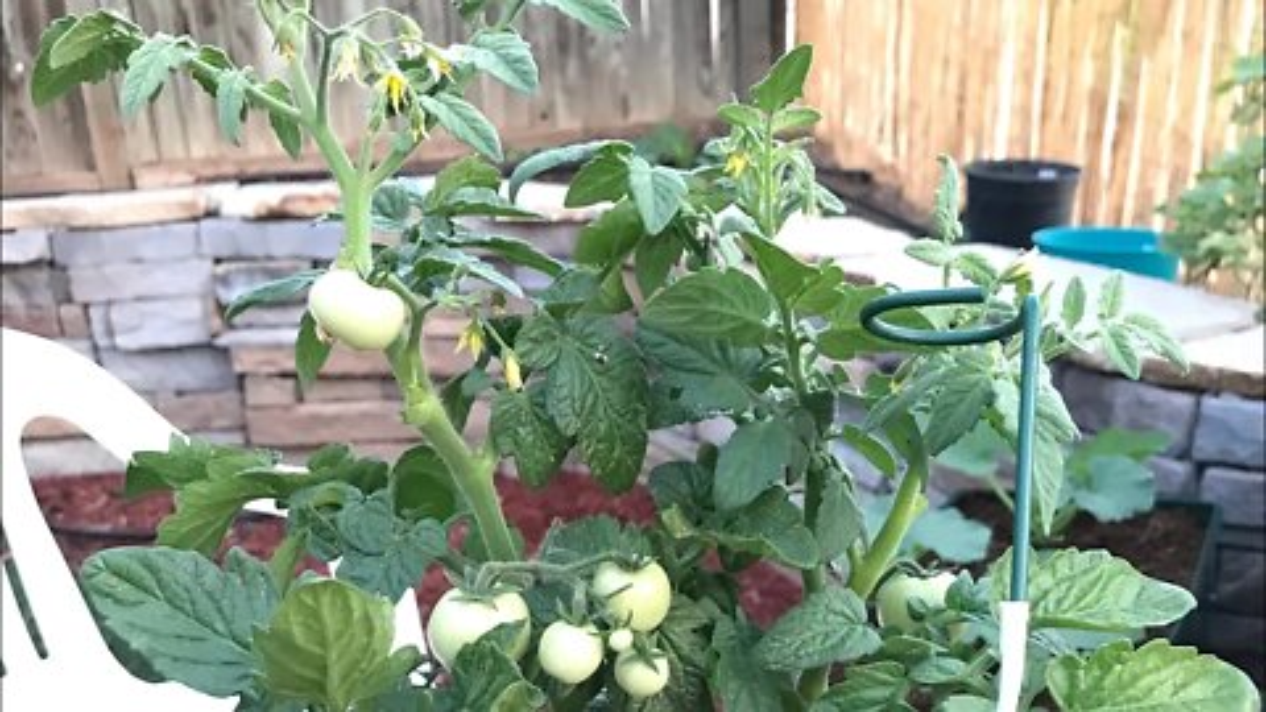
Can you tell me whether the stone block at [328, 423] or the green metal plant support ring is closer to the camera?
green metal plant support ring

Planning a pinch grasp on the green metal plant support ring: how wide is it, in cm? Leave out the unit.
11

